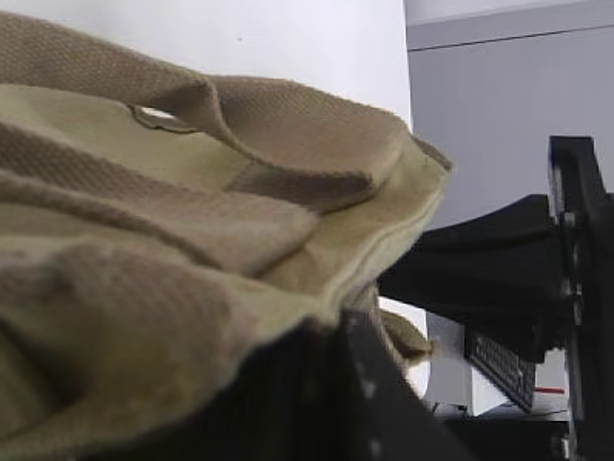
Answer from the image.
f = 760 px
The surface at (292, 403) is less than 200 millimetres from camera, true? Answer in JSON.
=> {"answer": true}
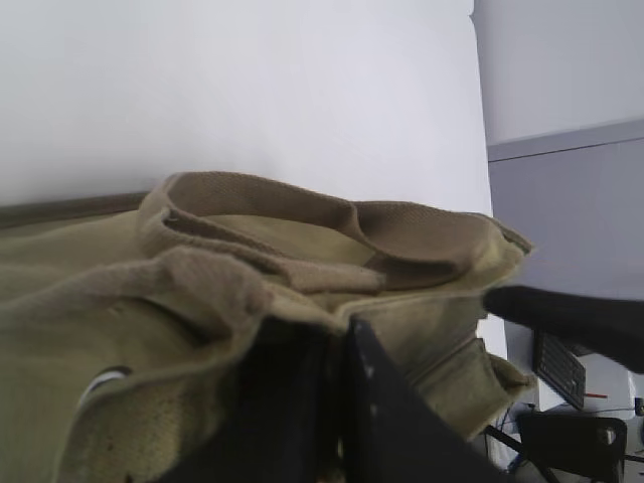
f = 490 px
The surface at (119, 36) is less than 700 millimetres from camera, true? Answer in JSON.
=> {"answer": true}
